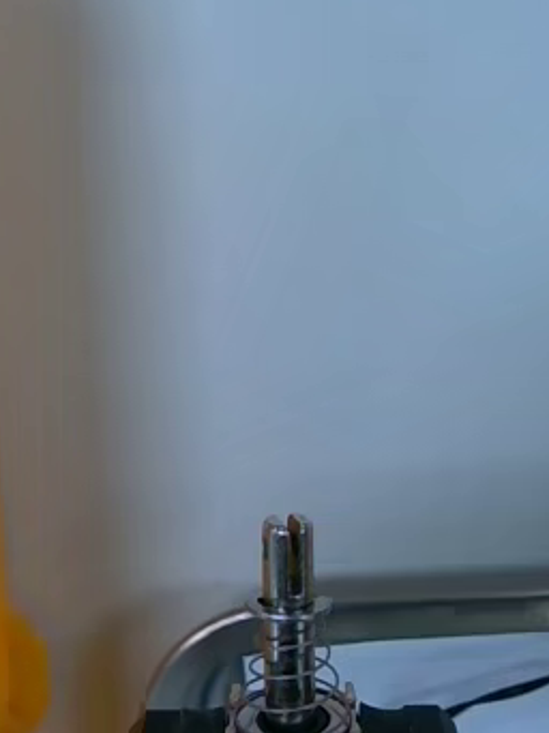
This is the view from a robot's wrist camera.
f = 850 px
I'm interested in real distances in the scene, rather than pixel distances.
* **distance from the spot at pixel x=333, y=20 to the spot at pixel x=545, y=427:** 5.3 inches
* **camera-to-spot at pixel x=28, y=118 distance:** 9.4 inches
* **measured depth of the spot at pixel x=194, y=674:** 9.1 inches
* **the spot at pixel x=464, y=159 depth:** 9.4 inches
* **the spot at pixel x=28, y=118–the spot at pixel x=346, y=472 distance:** 5.4 inches
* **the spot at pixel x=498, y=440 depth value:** 9.9 inches
